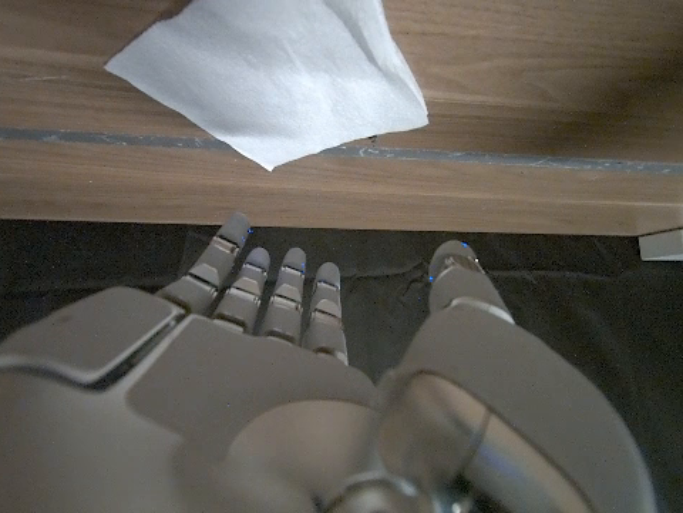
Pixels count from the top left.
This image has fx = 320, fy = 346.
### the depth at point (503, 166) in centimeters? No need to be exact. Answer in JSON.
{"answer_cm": 36}

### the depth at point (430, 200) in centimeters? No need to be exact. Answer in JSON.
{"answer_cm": 44}

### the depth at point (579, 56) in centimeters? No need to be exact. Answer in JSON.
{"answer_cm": 21}

